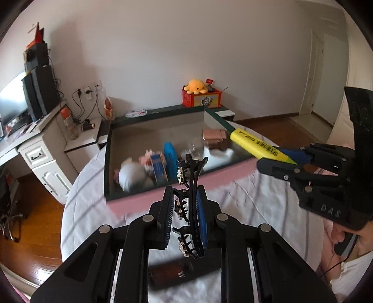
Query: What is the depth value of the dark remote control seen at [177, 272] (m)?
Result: Looks like 0.136 meters.
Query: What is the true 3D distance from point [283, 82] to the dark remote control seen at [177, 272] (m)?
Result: Close to 2.553 meters.
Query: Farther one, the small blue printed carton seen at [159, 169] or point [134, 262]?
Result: the small blue printed carton seen at [159, 169]
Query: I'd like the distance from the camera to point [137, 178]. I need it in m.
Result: Around 0.203 meters.
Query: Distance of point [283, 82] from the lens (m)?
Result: Roughly 1.657 meters.
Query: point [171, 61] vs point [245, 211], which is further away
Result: Point [171, 61] is farther.
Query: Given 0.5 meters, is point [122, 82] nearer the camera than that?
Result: nope
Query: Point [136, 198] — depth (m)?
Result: Close to 0.194 meters.
